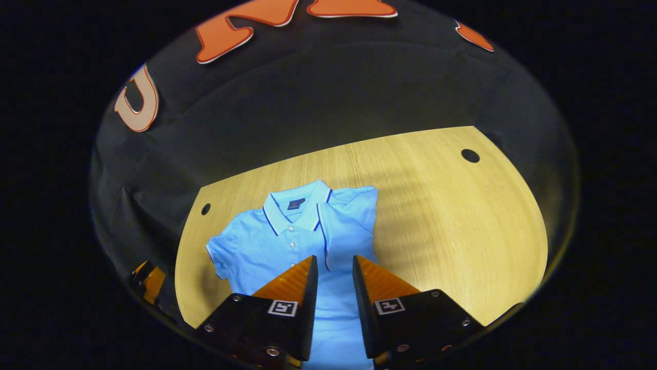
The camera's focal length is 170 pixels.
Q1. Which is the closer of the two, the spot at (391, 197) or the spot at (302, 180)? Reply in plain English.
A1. Of the two, the spot at (391, 197) and the spot at (302, 180), the one nearest the camera is the spot at (391, 197).

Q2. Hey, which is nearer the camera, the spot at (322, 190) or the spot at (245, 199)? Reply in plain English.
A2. The spot at (322, 190) and the spot at (245, 199) differ in depth, and the closer of them is the spot at (322, 190).

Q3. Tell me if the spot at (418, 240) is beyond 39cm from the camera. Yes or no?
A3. no

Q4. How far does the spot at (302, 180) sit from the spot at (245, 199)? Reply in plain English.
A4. Straight-line distance, the spot at (245, 199) to the spot at (302, 180): 18.4cm.

